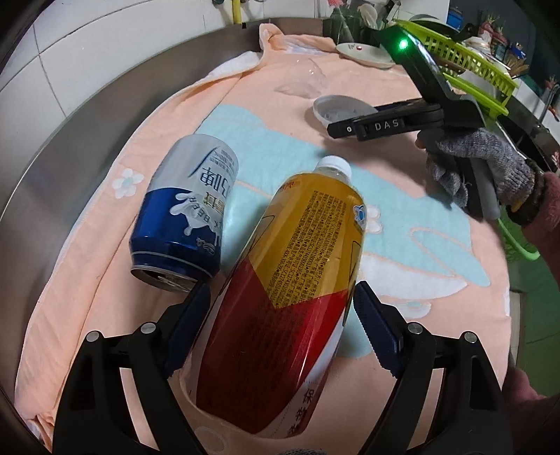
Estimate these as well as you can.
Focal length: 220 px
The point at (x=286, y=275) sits 0.091 m from the camera.
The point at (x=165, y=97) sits 0.258 m from the camera.
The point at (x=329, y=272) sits 0.094 m from the camera.
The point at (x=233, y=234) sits 0.177 m from the camera.
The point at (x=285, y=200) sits 0.119 m from the camera.
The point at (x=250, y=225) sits 0.182 m from the camera.
